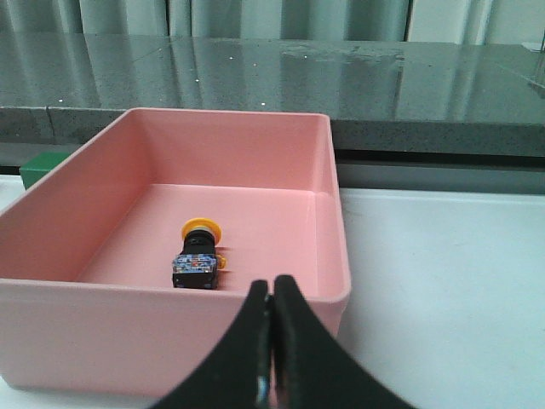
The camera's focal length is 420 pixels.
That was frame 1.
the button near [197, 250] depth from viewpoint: 14.6 inches
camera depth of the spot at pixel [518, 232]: 18.0 inches
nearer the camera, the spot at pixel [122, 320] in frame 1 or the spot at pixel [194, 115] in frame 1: The spot at pixel [122, 320] in frame 1
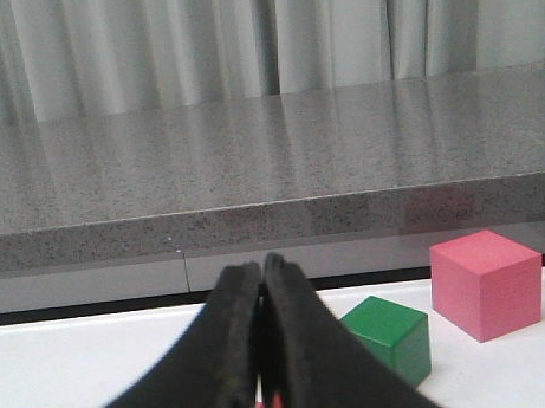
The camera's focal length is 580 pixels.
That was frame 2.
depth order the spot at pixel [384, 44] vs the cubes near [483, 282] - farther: The spot at pixel [384, 44]
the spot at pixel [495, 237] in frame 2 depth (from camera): 19.6 inches
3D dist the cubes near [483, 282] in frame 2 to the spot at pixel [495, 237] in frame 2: 2.5 inches
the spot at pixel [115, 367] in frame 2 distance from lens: 19.1 inches
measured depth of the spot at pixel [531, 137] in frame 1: 19.7 inches
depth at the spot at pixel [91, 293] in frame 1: 9.2 inches
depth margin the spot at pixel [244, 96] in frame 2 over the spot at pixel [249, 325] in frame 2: 39.2 inches
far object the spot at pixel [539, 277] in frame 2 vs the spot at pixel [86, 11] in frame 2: The spot at pixel [86, 11] in frame 2
